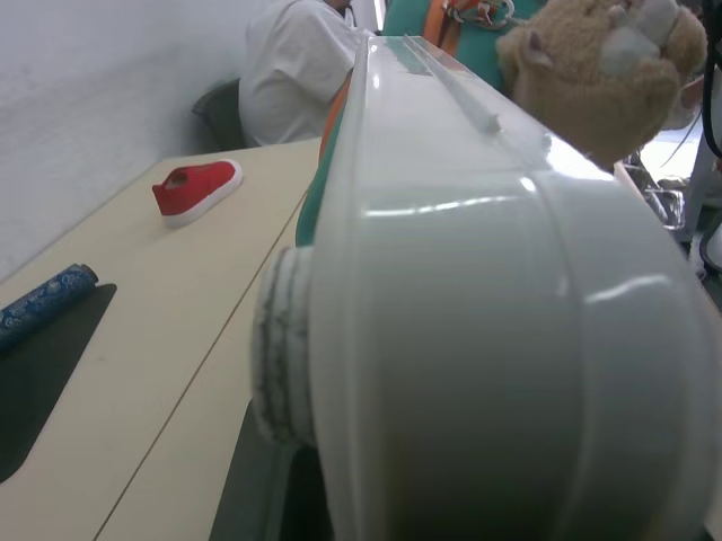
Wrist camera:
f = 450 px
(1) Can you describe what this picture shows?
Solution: A large glossy white object looms close to the camera over a cream-coloured table with a red shoe and a blue roll on it, while a plush toy and a person in white are visible behind.
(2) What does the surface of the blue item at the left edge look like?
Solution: It is dark blue with a lighter swirling, floral-looking pattern.
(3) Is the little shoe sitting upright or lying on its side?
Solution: It is sitting upright on its sole.
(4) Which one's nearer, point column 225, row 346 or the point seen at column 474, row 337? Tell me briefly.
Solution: Pretty sure it's the point seen at column 474, row 337.
